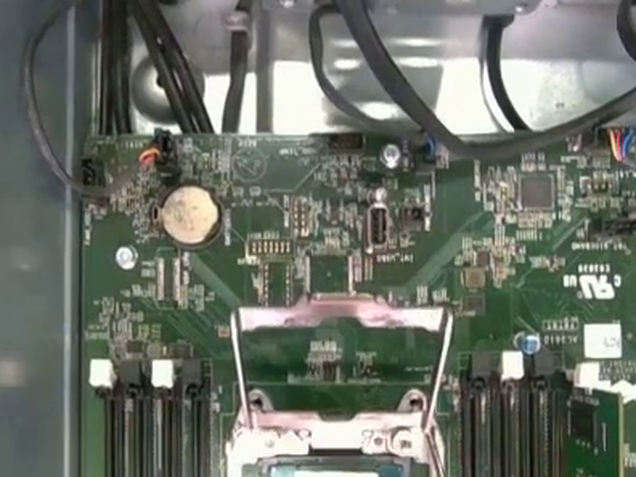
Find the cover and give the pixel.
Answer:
(341, 320)

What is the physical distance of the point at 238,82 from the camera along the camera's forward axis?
0.248 metres

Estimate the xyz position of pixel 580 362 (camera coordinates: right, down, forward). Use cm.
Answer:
(9.2, 4.3, 22.2)

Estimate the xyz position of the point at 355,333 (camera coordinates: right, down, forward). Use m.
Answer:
(0.013, 0.033, 0.222)

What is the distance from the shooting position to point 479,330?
223 millimetres

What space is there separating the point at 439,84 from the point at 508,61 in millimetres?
27

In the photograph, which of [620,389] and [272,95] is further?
[272,95]

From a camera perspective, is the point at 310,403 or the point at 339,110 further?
the point at 339,110

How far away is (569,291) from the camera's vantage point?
225 mm

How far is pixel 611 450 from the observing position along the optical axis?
0.189 metres

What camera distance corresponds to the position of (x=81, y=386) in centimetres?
21.9

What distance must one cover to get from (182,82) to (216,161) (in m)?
0.037

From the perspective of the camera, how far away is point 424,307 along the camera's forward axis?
22.4cm

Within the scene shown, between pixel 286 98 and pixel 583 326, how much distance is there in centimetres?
13.7

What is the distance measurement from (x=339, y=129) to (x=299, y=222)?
41 mm

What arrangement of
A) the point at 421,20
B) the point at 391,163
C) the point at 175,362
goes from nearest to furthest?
the point at 175,362 → the point at 391,163 → the point at 421,20

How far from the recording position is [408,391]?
0.220 metres

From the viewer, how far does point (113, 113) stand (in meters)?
0.246
